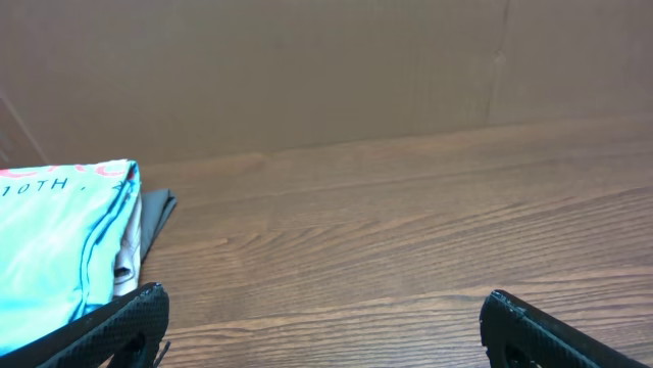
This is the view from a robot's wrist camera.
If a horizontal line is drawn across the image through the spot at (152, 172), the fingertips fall below it.
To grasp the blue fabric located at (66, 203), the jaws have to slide left.
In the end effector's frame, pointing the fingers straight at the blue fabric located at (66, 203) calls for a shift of 10.2 inches left and 3.5 inches down.
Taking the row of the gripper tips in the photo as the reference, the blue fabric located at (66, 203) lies above it.
